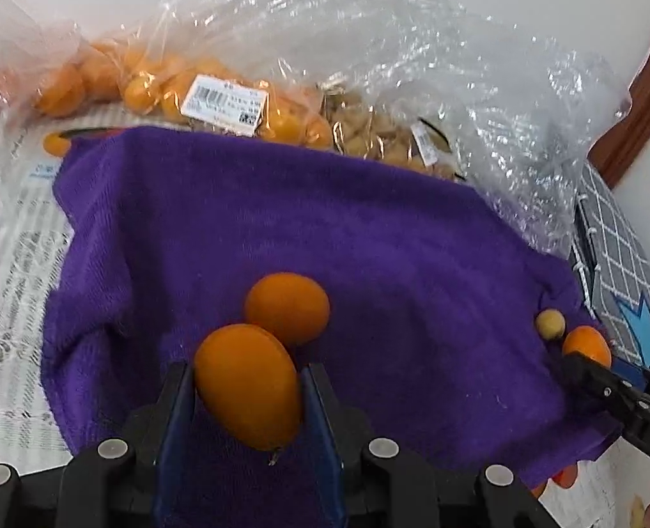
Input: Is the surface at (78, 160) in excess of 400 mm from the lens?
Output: no
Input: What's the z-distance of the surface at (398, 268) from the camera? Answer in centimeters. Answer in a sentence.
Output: The surface at (398, 268) sits 24.3 cm from the camera.
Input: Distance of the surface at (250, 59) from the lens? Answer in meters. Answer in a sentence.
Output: The estimated depth of the surface at (250, 59) from the camera is 0.283 m.
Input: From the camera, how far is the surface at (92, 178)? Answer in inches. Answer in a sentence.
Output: The range from the camera to the surface at (92, 178) is 6.4 in.
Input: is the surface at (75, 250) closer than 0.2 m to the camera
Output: yes
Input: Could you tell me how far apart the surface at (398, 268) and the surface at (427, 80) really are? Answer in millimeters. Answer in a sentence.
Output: Between the surface at (398, 268) and the surface at (427, 80), the distance is 180 mm.
